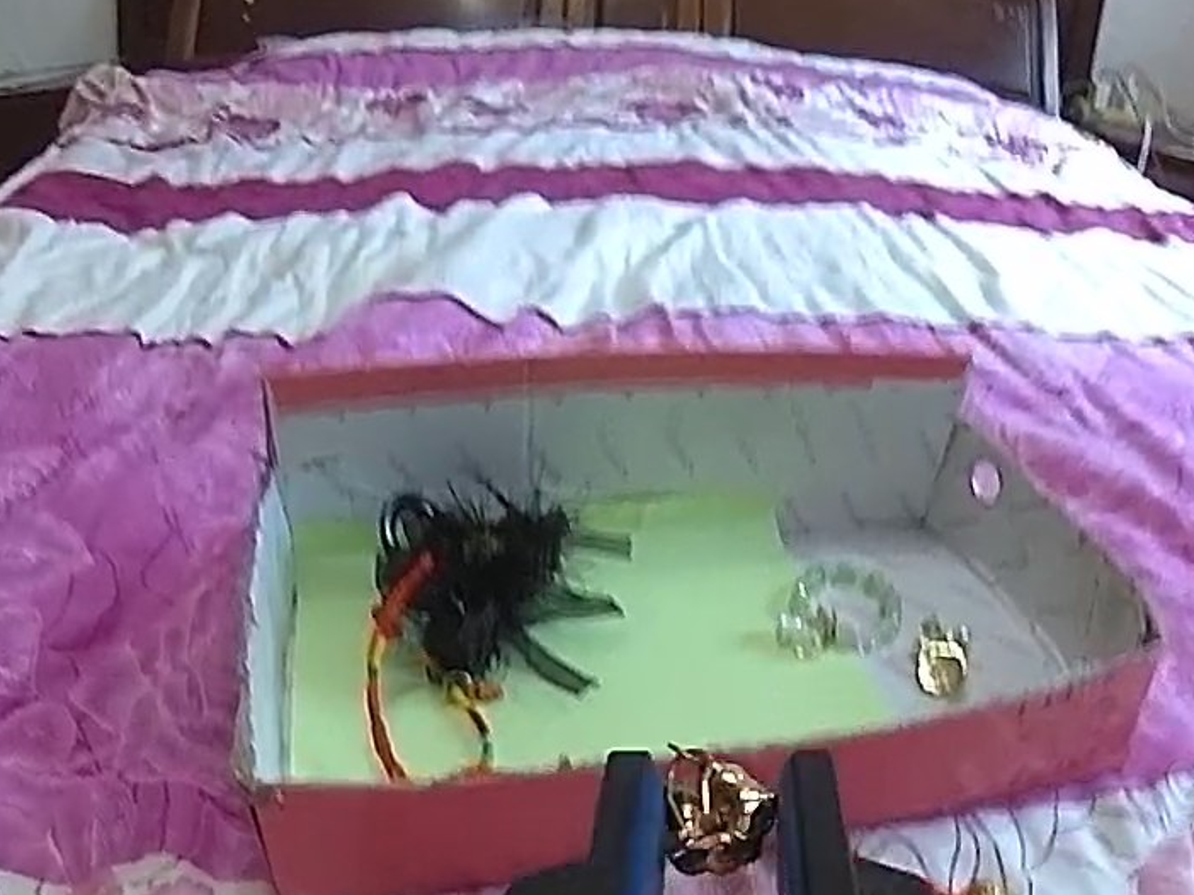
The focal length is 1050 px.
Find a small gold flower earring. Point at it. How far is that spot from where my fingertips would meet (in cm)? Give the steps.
Where the fingertips would meet: at (708, 804), depth ≈ 13.1 cm
Small gold flower earring: at (718, 822), depth ≈ 12.1 cm
Forward = object depth - fingertip depth = 12.1 - 13.1 = -1.0 cm
Right of the fingertips ≈ 0.1 cm
Down from the fingertips ≈ 0.0 cm
Straight-line distance = √(forward² + right² + down²) = √((-1.0)² + 0.1² + 0.0²) = 1.0 cm
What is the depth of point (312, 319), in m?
0.60
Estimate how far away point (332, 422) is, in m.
0.35
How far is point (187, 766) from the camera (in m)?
0.28
